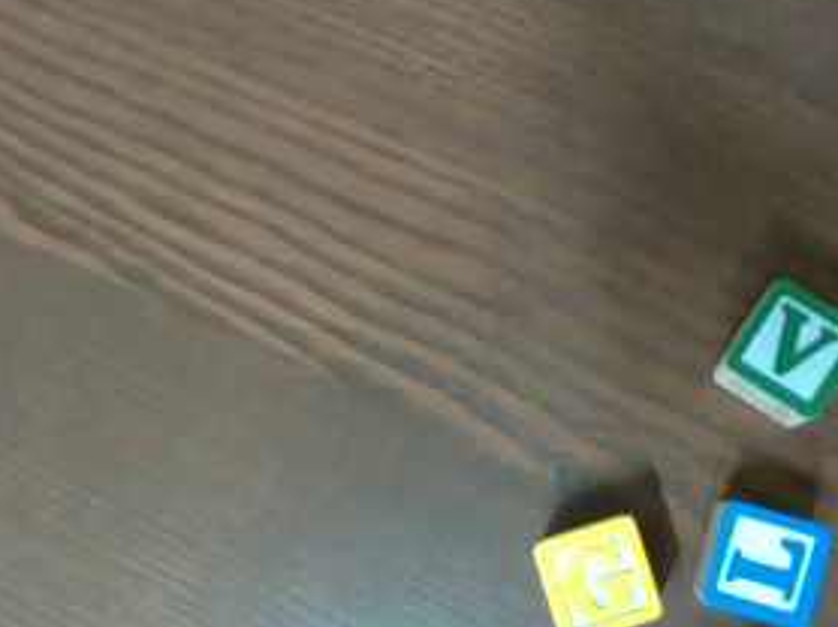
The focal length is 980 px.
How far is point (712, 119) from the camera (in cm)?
30.9
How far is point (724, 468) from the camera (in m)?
0.30
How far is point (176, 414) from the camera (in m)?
0.32
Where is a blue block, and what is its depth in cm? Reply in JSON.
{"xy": [764, 559], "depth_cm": 27.1}
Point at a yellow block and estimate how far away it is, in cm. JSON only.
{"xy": [592, 559], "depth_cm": 27.6}
